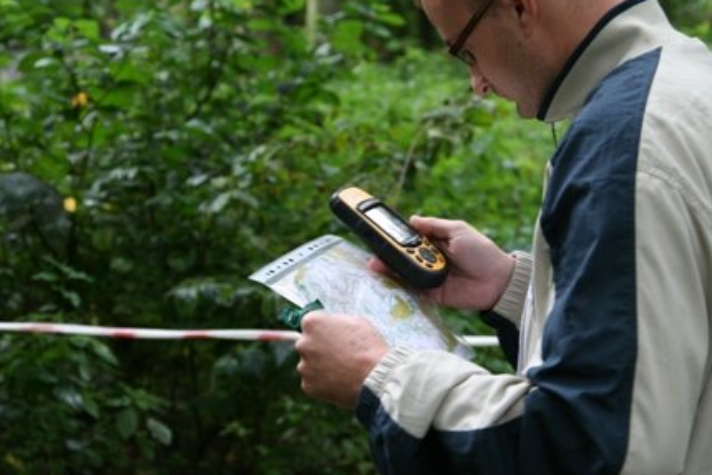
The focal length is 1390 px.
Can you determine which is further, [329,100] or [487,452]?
[329,100]

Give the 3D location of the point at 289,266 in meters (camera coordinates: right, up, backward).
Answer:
(-0.11, -0.05, -2.21)

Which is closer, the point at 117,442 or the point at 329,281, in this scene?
the point at 329,281

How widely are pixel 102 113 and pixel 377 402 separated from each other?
4.37 m

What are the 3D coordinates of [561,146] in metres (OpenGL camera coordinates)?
(0.27, 0.12, -1.80)

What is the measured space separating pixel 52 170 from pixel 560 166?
4.46 metres

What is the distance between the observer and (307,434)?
6.07 m

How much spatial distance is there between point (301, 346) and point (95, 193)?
4.16 metres

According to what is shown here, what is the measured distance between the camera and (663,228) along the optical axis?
5.52 ft

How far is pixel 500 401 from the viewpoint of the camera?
1.74 meters

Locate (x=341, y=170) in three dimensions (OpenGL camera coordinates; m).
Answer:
(-0.07, 0.31, -6.42)

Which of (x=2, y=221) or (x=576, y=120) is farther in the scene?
(x=2, y=221)

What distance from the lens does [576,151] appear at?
5.80 feet

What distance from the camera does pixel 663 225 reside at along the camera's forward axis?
168 centimetres

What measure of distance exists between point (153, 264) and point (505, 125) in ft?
21.9

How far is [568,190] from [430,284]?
0.58 m

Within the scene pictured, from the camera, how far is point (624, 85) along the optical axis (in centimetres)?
182

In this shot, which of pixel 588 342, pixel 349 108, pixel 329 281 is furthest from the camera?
pixel 349 108

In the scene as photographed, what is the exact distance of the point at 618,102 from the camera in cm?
179

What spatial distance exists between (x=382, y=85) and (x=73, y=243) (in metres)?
9.31

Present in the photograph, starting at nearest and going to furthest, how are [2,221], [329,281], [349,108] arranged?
[329,281] < [2,221] < [349,108]

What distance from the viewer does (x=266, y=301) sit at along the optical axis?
5.40 m

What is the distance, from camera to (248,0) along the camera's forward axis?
627 cm
